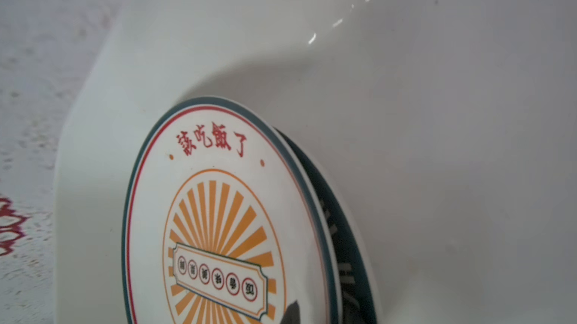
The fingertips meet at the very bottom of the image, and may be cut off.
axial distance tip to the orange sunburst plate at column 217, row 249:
1.8 inches
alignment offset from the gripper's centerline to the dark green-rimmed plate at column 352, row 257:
0.5 inches right, then 0.8 inches up
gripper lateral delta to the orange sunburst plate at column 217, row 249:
2.2 inches left
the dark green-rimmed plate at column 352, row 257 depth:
3.6 inches
